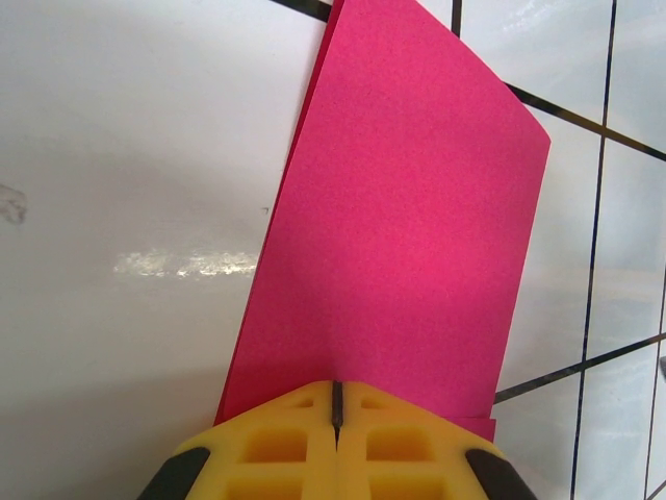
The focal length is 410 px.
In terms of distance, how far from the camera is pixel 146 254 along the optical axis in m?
0.070

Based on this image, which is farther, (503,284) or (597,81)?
(597,81)

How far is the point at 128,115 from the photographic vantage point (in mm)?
66

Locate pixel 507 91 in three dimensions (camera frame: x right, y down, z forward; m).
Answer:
(0.055, -0.050, 0.127)

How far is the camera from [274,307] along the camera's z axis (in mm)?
85

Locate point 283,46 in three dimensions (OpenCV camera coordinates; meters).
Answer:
(-0.009, -0.041, 0.082)

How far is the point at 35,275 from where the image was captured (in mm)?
61

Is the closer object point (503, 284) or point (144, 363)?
point (144, 363)

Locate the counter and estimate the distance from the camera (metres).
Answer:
(126, 134), 0.067 metres

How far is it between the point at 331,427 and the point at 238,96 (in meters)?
0.062

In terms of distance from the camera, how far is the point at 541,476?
0.162m

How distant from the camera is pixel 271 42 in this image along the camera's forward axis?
8.0 cm

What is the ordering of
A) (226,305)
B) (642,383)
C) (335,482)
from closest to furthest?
(335,482) < (226,305) < (642,383)

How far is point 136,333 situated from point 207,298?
0.013 meters

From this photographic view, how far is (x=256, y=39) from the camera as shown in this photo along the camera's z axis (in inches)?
3.08

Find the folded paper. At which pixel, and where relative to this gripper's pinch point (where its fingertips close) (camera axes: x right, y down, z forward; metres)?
[401,230], offset (0.016, -0.040, 0.011)

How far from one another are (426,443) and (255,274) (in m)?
0.043

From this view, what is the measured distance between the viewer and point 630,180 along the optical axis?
0.192 meters
